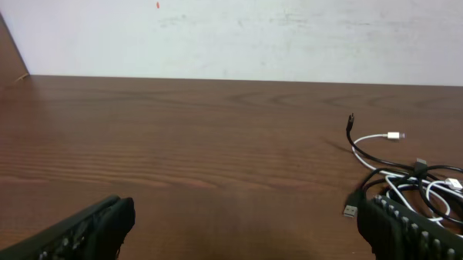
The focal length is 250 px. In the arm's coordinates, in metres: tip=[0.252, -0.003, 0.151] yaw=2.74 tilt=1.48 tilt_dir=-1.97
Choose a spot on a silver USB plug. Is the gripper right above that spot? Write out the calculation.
Silver USB plug: pixel (350, 211)
Spot straight below the gripper: below the picture
Offset right in the picture ≈ 0.126 m
Offset up in the picture ≈ 0.132 m
Picture right, in the arm's axes = (cos(yaw), sin(yaw)) = (cos(2.74), sin(2.74)) = (-0.920, 0.391)
Picture up, in the arm's axes = (-sin(yaw), cos(yaw)) = (-0.391, -0.920)
Move = offset right × picture right + offset up × picture up = 0.126 × (-0.920, 0.391) + 0.132 × (-0.391, -0.920) = (-0.168, -0.072) m
New position = tip + move = (0.252, -0.003) + (-0.168, -0.072) = (0.084, -0.075) m
Length of the move = √((-0.168)² + (-0.072)²) = 0.183 m
Lined up (within 0.02 m)? 0.183 ≥ 0.02, so no
